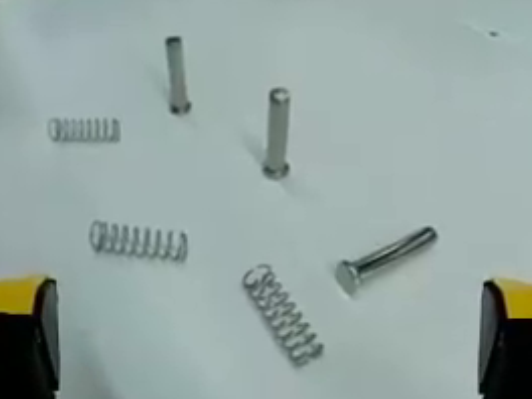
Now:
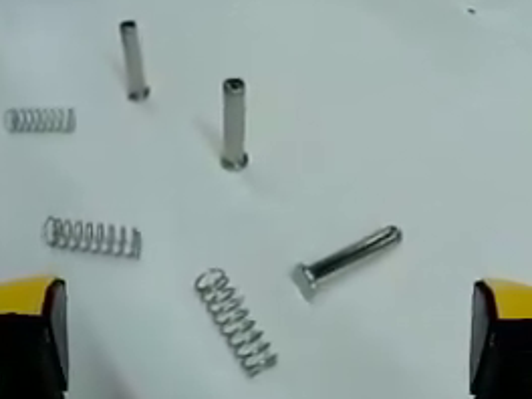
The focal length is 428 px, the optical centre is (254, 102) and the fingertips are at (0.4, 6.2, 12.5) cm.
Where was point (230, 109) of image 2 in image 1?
[275, 118]
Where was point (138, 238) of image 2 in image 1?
[184, 241]
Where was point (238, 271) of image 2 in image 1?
[284, 268]
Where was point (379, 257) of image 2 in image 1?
[416, 255]
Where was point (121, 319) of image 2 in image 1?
[167, 317]
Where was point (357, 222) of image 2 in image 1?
[394, 224]
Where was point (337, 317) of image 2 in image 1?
[378, 310]
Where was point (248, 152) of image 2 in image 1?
[289, 161]
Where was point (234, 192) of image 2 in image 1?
[277, 198]
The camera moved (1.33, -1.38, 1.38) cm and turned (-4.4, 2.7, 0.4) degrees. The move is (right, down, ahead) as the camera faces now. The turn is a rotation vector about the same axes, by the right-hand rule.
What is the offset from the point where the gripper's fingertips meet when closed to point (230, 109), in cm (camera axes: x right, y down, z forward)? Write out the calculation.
Match in image 1: (275, 118)
Lens distortion: small
Corrected for the turn = (275, 118) rotated by (4.4, -2.7, -0.4) degrees = (255, 85)
Disparity in x = 255 - 230 = 25 px
Pixels from centre = 255 - 254 = 1 px
Depth = (focal length * move right - pixels from centre * move ahead) / disparity = (428 * 1.33 - 1 * 1.38) / 25 = (569.24 - 1.38) / 25 = 567.86 / 25 = 22.7 cm
Right of the camera = (x - centre x) * depth / focal length = (230 - 254) * 22.7 / 428 = -1.3 cm
Down from the camera = (y - centre y) * depth / focal length = (109 - 102) * 22.7 / 428 = 0.4 cm
From the fingertips = (right, down, depth) - fingertips = (-1.3, 0.4, 22.7) - (0.4, 6.2, 12.5) = (-1.7, -5.8, 10.2) cm
Between the fingers? no
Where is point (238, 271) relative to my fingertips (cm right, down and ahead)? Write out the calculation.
Match in image 1: (284, 268)
Lens distortion: small
Corrected for the turn = (284, 268) rotated by (4.4, -2.7, -0.4) degrees = (264, 231)
Disparity in y = 231 - 271 = -40 px
Pixels from centre = 231 - 102 = 129 px
Depth = (focal length * move down - pixels from centre * move ahead) / disparity = (428 * (-1.38) - 129 * 1.38) / (-40) = (-590.64 - 178.02) / (-40) = -768.66 / (-40) = 19.2 cm
Right of the camera ~ -0.8 cm
Down from the camera ~ 8.0 cm
From the fingertips = (right, down, depth) - fingertips = (-0.8, 8.0, 19.2) - (0.4, 6.2, 12.5) = (-1.2, 1.8, 6.7) cm
Between the fingers? no
